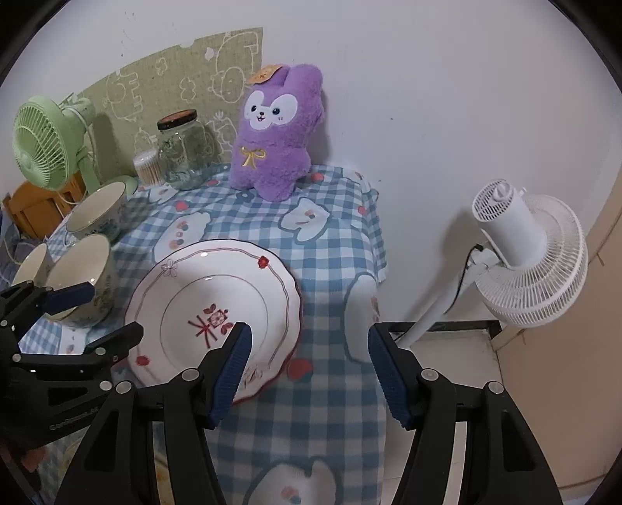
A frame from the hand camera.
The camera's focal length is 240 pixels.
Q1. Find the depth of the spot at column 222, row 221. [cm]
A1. Looks like 32.0 centimeters.

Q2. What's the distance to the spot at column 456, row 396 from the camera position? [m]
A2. Approximately 0.061 meters.

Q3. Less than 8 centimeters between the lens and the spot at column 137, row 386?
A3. no

